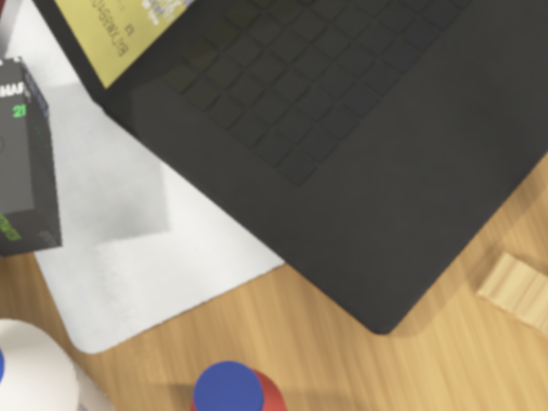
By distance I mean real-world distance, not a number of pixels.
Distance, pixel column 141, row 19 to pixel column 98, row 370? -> 8.2in.
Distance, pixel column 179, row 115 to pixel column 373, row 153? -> 4.7in.
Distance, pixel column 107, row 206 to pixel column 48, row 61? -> 4.3in.
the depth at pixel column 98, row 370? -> 25.9in.
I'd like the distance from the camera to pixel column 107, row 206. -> 27.3in.
